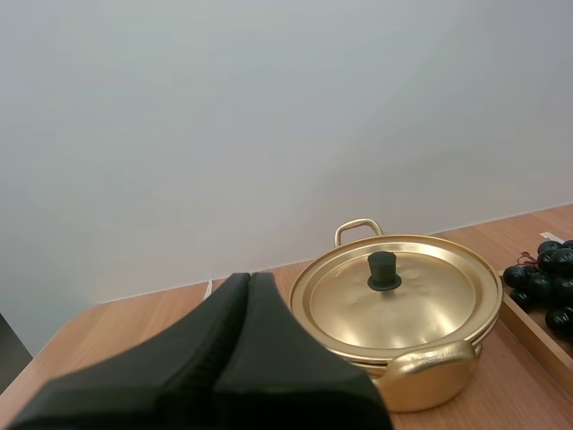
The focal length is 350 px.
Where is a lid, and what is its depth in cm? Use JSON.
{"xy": [382, 297], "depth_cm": 27.9}
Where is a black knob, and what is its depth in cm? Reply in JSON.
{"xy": [385, 279], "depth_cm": 29.2}
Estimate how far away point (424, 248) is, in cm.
33.9
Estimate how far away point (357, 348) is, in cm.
24.0
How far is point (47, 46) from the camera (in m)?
0.403
